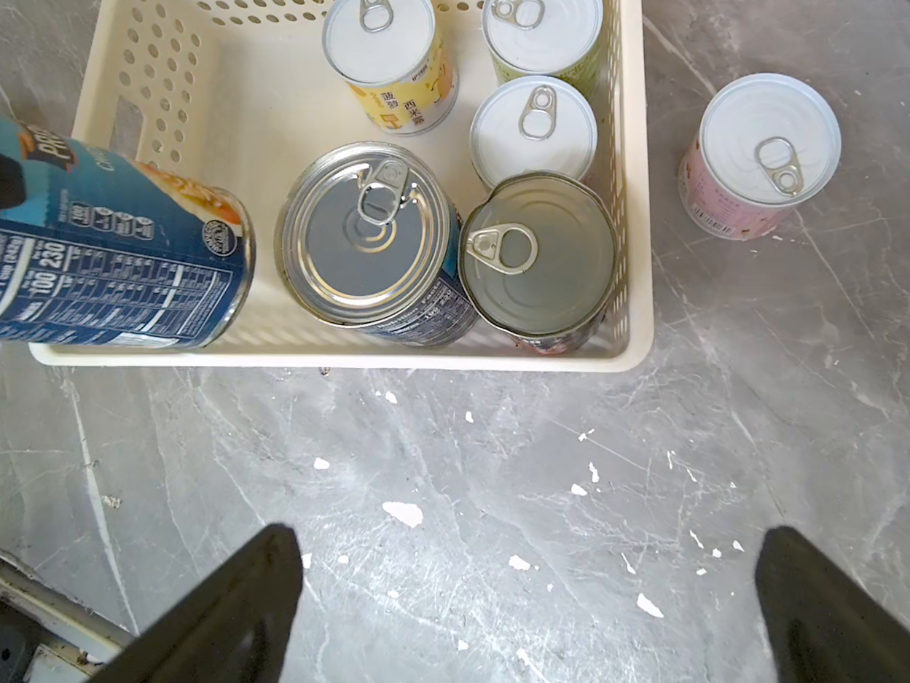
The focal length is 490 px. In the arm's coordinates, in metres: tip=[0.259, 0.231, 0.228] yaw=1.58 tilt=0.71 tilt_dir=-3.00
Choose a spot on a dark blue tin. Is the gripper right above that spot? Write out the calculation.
Dark blue tin: pixel (63, 273)
Spot straight below the gripper: (553, 448)
Offset right in the picture ≈ -0.178 m
Offset up in the picture ≈ 0.069 m
Picture right, in the arm's axes = (cos(yaw), sin(yaw)) = (cos(1.58), sin(1.58)) = (-0.009, 1.000)
Picture up, in the arm's axes = (-sin(yaw), cos(yaw)) = (-1.000, -0.009)
Move = offset right × picture right + offset up × picture up = -0.178 × (-0.009, 1.000) + 0.069 × (-1.000, -0.009) = (-0.067, -0.179) m
New position = tip + move = (0.259, 0.231) + (-0.067, -0.179) = (0.192, 0.052) m
Length of the move = √((-0.067)² + (-0.179)²) = 0.191 m
Lined up (within 0.02 m)? 0.191 ≥ 0.02, so no
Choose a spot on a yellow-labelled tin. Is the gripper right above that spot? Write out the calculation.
Yellow-labelled tin: pixel (393, 57)
Spot straight below the gripper: (553, 448)
Offset right in the picture ≈ -0.098 m
Offset up in the picture ≈ 0.224 m
Picture right, in the arm's axes = (cos(yaw), sin(yaw)) = (cos(1.58), sin(1.58)) = (-0.009, 1.000)
Picture up, in the arm's axes = (-sin(yaw), cos(yaw)) = (-1.000, -0.009)
Move = offset right × picture right + offset up × picture up = -0.098 × (-0.009, 1.000) + 0.224 × (-1.000, -0.009) = (-0.223, -0.100) m
New position = tip + move = (0.259, 0.231) + (-0.223, -0.100) = (0.036, 0.131) m
Length of the move = √((-0.223)² + (-0.100)²) = 0.244 m
Lined up (within 0.02 m)? 0.244 ≥ 0.02, so no
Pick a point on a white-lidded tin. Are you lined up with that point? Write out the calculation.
White-lidded tin: pixel (534, 130)
Spot straight below the gripper: (553, 448)
Offset right in the picture ≈ -0.008 m
Offset up in the picture ≈ 0.173 m
Picture right, in the arm's axes = (cos(yaw), sin(yaw)) = (cos(1.58), sin(1.58)) = (-0.009, 1.000)
Picture up, in the arm's axes = (-sin(yaw), cos(yaw)) = (-1.000, -0.009)
Move = offset right × picture right + offset up × picture up = -0.008 × (-0.009, 1.000) + 0.173 × (-1.000, -0.009) = (-0.173, -0.010) m
New position = tip + move = (0.259, 0.231) + (-0.173, -0.010) = (0.086, 0.221) m
Length of the move = √((-0.173)² + (-0.010)²) = 0.173 m
Lined up (within 0.02 m)? 0.173 ≥ 0.02, so no
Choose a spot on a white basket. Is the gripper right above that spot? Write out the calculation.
White basket: pixel (334, 354)
Spot straight below the gripper: (553, 448)
Offset right in the picture ≈ -0.113 m
Offset up in the picture ≈ 0.048 m
Picture right, in the arm's axes = (cos(yaw), sin(yaw)) = (cos(1.58), sin(1.58)) = (-0.009, 1.000)
Picture up, in the arm's axes = (-sin(yaw), cos(yaw)) = (-1.000, -0.009)
Move = offset right × picture right + offset up × picture up = -0.113 × (-0.009, 1.000) + 0.048 × (-1.000, -0.009) = (-0.047, -0.113) m
New position = tip + move = (0.259, 0.231) + (-0.047, -0.113) = (0.212, 0.118) m
Length of the move = √((-0.047)² + (-0.113)²) = 0.122 m
Lined up (within 0.02 m)? 0.122 ≥ 0.02, so no
